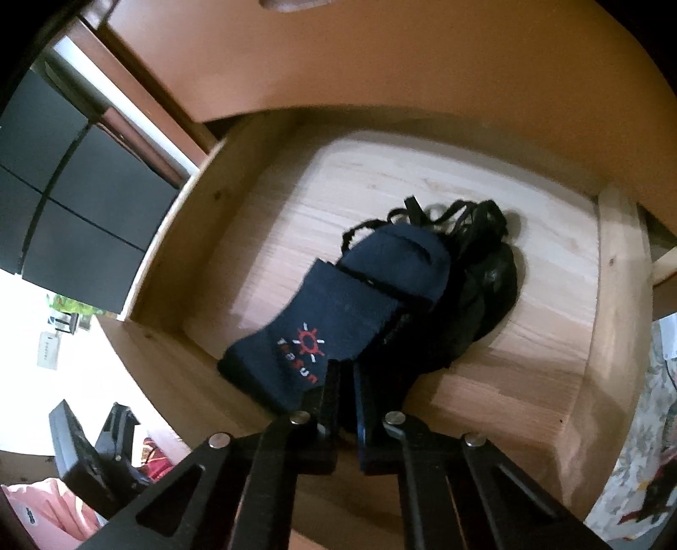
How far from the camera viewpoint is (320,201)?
8.77 inches

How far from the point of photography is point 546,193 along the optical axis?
0.17 metres

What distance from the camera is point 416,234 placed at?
15.1cm

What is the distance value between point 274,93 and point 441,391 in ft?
0.72

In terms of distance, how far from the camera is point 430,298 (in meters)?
0.13

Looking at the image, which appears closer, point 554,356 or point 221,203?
point 554,356

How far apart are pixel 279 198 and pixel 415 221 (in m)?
0.14

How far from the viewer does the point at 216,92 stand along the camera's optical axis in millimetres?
126

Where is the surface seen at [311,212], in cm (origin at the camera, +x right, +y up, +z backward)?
(-2.9, 7.7, -22.2)

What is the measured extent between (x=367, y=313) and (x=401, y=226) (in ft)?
0.21

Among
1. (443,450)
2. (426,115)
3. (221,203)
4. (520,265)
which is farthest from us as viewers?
(221,203)

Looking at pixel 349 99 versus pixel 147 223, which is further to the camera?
pixel 147 223

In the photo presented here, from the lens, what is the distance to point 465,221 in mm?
163

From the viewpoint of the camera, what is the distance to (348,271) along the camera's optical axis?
158 millimetres

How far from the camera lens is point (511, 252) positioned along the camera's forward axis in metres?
0.15

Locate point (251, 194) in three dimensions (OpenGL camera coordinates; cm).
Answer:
(-9.9, 11.1, -24.8)

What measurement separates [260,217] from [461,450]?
0.797ft

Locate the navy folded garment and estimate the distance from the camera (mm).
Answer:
(321, 334), 145 mm

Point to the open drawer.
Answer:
(613,338)
